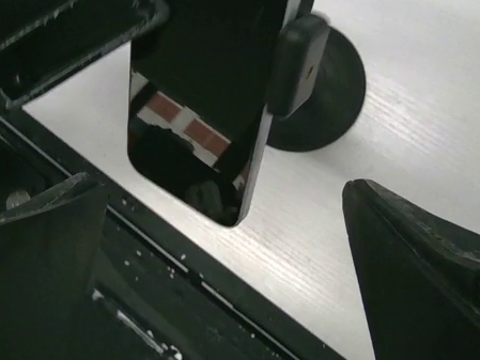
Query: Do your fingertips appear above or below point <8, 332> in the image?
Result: above
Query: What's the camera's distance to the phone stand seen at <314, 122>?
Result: 38.0 cm
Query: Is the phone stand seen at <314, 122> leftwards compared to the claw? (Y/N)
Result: N
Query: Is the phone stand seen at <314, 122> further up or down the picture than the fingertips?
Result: up
